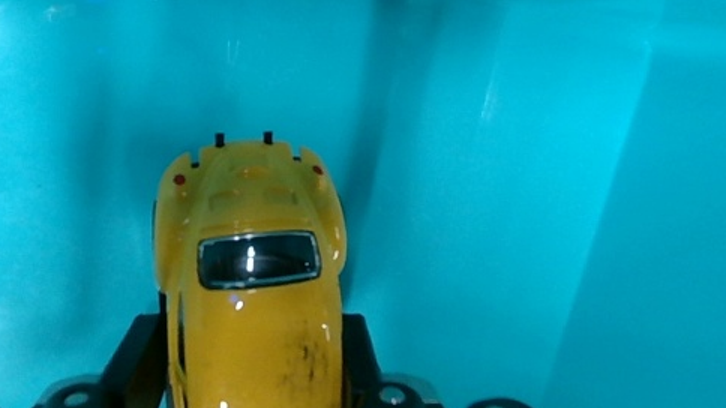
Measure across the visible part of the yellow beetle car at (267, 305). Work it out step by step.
Physical size ≈ 3.9 cm
Endpoints: (167, 305), (341, 305)
Size in pixels = 341 − 167 = 174 px
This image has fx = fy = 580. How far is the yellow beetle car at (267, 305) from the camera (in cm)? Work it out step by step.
Distance from the camera = focal length × physical size ÷ size in pixels = 580 × 3.9 ÷ 174 = 13.0 cm
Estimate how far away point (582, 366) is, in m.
0.217
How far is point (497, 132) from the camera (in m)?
0.192
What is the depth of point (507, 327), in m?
0.215
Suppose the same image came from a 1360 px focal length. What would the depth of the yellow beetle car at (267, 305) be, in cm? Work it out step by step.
Distance from the camera = focal length × physical size ÷ size in pixels = 1360 × 3.9 ÷ 174 = 30.5 cm
